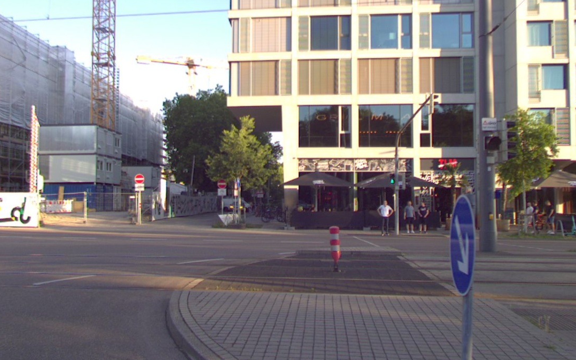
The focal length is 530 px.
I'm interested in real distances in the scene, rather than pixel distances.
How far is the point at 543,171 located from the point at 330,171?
13691mm

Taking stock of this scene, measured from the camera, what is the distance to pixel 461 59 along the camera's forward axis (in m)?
37.4

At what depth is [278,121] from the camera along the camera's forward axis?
44.5 m

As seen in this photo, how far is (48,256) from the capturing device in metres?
13.0

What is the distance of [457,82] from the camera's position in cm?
3740

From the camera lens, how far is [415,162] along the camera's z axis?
122ft

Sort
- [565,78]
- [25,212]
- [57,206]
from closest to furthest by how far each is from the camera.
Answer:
[25,212] → [565,78] → [57,206]

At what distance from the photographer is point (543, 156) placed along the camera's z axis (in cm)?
2769

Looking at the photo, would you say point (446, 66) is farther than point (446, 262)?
Yes

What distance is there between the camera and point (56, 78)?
2739 inches

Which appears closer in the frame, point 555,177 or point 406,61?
point 555,177

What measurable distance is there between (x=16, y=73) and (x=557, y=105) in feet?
182

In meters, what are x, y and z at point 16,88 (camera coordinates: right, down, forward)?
(-32.01, -10.52, 59.65)

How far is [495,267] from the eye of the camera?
11.0m

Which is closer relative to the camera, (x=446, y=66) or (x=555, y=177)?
(x=555, y=177)

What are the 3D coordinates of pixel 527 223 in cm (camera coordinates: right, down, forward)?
(1248, 222, 2855)

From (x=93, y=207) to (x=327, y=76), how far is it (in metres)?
26.9

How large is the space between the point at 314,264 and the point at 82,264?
507cm

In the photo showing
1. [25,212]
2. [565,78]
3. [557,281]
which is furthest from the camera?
[565,78]

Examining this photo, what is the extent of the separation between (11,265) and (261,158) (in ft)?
74.0

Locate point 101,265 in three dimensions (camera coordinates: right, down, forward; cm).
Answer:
(-408, 181, 1125)

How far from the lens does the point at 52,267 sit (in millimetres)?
10874

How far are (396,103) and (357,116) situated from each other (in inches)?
112
